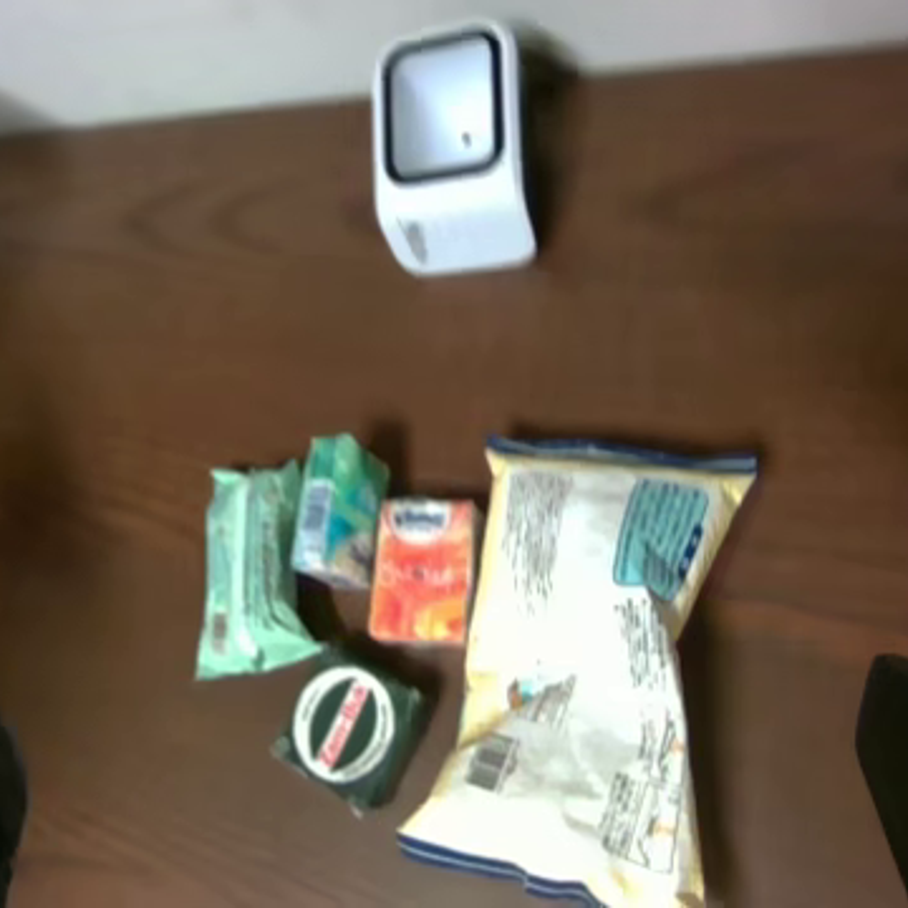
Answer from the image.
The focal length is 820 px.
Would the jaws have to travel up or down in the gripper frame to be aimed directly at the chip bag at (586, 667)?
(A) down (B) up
A
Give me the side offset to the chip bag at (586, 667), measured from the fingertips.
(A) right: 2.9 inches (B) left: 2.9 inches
A
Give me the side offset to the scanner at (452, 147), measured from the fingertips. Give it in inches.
Right: 0.7 inches
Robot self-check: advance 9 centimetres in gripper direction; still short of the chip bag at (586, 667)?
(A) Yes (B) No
A
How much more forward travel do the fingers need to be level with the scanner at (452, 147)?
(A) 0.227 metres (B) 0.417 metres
B
